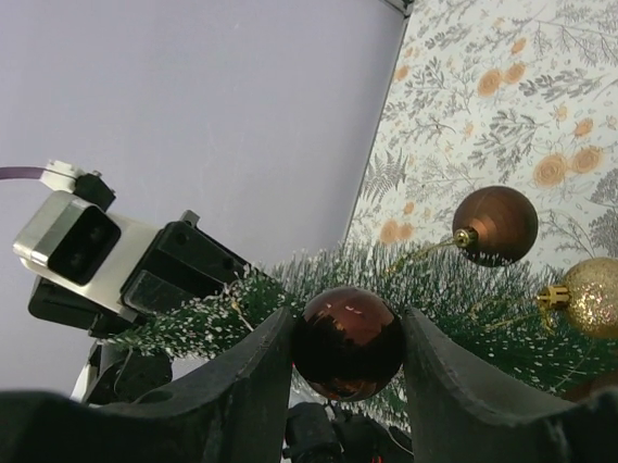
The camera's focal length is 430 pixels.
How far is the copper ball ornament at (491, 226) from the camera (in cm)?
23.8
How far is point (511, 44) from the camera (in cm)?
56.9
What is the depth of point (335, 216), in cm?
87.4
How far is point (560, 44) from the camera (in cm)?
50.5
